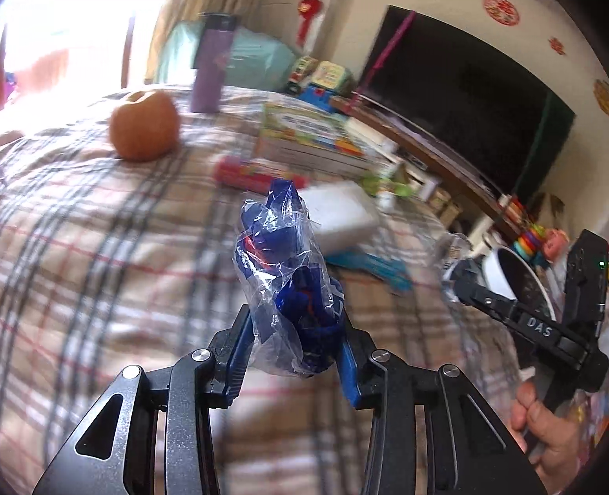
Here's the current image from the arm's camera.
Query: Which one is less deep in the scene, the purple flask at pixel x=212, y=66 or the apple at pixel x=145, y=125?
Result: apple
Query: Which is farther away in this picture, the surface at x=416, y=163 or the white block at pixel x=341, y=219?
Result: surface at x=416, y=163
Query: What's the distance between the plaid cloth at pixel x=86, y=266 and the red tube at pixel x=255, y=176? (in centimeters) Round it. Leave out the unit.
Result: 17
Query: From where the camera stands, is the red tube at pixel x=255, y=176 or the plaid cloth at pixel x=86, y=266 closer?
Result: plaid cloth
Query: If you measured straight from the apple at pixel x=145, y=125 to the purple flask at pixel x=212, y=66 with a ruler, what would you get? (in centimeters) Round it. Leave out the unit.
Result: 21
